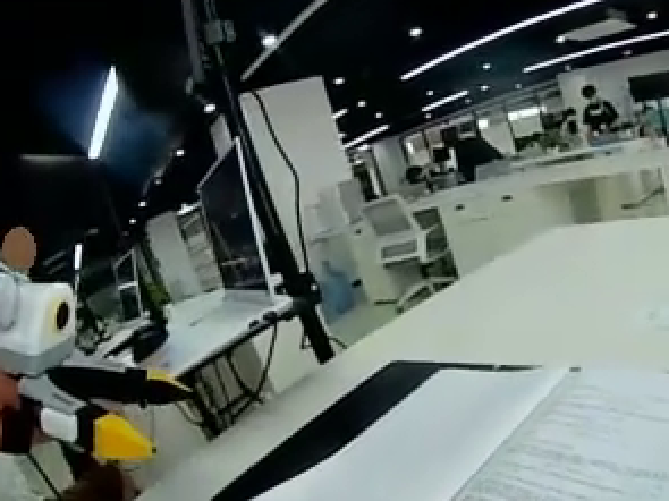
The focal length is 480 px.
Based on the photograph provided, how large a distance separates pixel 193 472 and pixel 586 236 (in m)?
0.913

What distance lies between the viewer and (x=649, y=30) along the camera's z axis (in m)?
4.919

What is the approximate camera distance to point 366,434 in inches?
18.70

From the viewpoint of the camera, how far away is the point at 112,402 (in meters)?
0.393

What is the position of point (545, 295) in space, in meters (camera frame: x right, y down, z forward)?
(0.318, 0.063, 0.677)

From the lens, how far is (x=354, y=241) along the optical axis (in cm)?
392.8

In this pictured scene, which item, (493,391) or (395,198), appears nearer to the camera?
(493,391)

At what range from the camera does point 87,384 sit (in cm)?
38.7

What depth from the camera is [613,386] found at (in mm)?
348

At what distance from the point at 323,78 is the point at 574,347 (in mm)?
5488

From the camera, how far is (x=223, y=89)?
812 mm

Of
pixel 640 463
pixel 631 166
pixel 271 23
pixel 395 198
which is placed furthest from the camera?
pixel 271 23

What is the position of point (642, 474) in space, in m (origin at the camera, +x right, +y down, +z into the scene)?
(0.196, 0.141, 0.237)

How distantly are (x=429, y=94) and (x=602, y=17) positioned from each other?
2462 millimetres

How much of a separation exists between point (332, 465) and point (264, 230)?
1.649 feet

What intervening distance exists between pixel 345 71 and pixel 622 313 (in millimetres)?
5506

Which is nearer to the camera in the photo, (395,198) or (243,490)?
(243,490)

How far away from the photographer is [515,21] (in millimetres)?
4916

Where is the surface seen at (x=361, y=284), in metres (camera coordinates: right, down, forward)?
(0.246, 0.305, 4.308)

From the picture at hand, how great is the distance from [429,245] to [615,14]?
4.357m

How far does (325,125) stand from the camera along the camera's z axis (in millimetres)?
5192

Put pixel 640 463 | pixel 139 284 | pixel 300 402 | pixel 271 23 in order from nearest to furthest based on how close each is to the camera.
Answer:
pixel 640 463 → pixel 300 402 → pixel 139 284 → pixel 271 23

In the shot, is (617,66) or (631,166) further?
(617,66)
